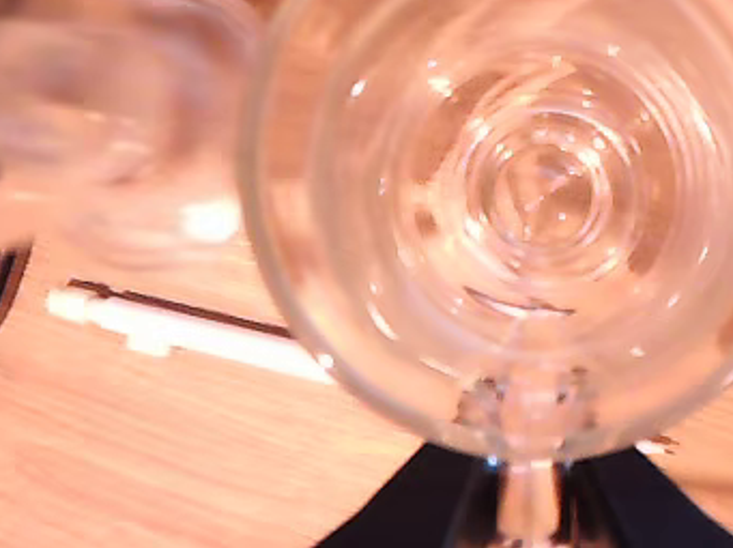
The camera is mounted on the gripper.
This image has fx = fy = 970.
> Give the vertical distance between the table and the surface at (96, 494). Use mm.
0mm.
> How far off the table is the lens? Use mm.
218mm.
